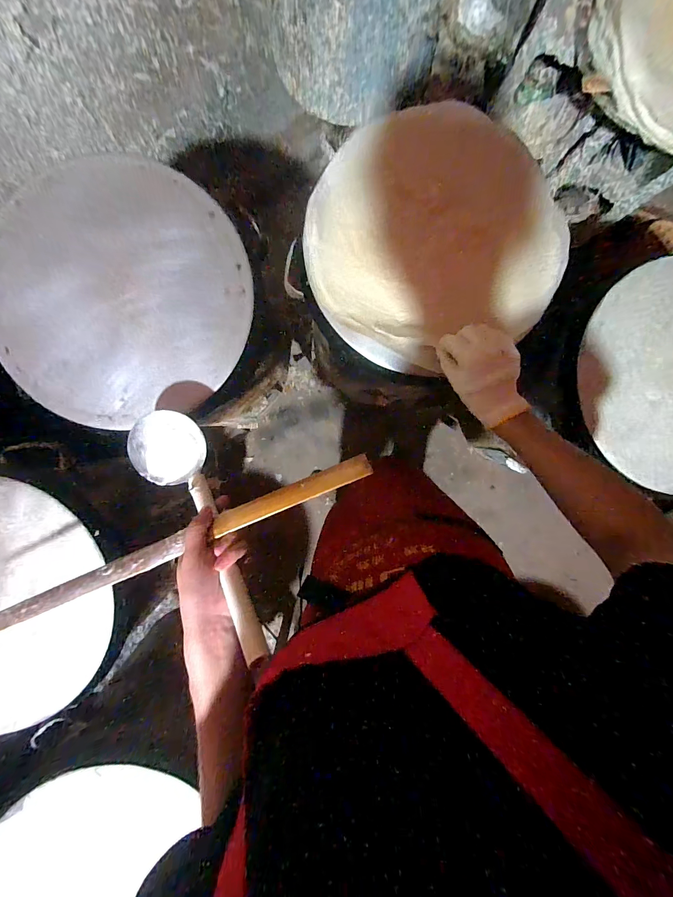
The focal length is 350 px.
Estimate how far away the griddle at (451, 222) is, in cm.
50.5
